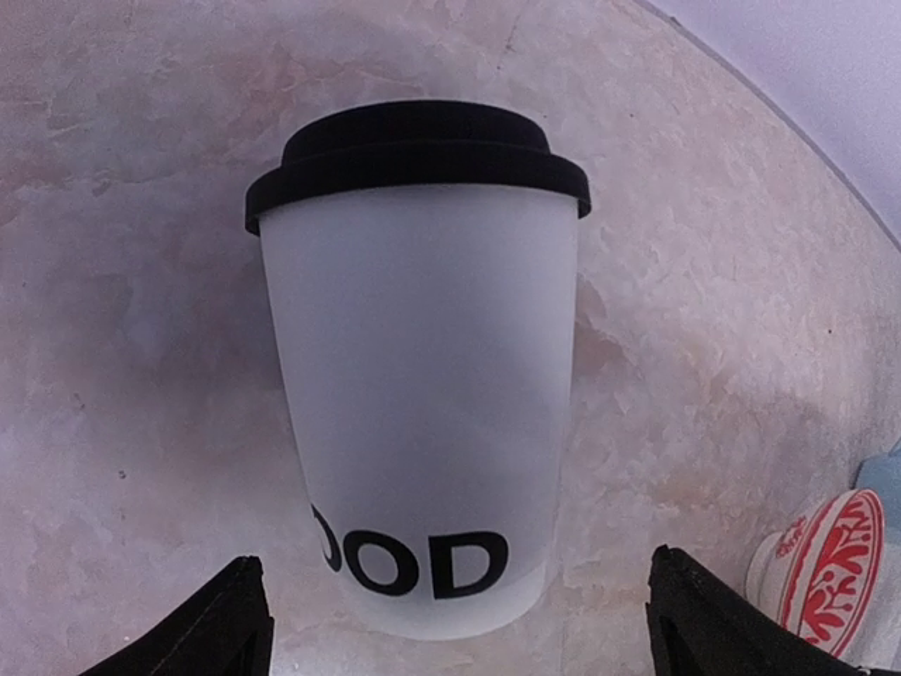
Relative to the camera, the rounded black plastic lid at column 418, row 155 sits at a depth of 8.5 centimeters.
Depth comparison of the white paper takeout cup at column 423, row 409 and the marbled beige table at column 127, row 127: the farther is the marbled beige table.
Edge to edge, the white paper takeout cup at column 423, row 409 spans 6.6 centimeters.
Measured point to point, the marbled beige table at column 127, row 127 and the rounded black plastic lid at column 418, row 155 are 13.0 centimeters apart.
